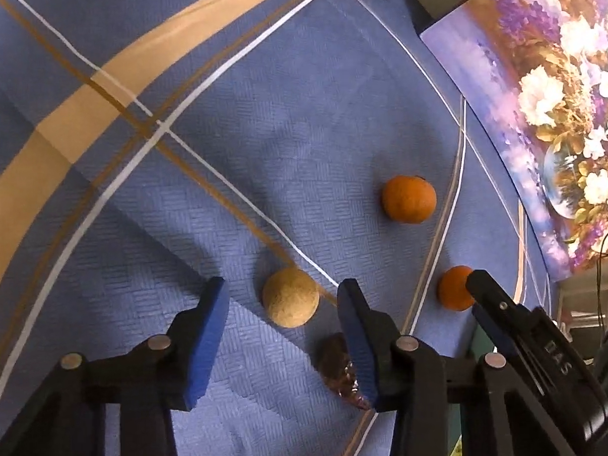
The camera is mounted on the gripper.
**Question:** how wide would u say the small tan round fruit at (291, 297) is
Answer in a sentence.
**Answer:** Width-wise, the small tan round fruit at (291, 297) comes in at 2.6 cm.

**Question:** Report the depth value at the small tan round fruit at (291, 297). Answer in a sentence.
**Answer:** The camera's distance to the small tan round fruit at (291, 297) comes out to 12.4 cm.

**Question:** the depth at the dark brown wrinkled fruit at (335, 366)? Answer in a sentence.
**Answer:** The depth at the dark brown wrinkled fruit at (335, 366) is 12.8 cm.

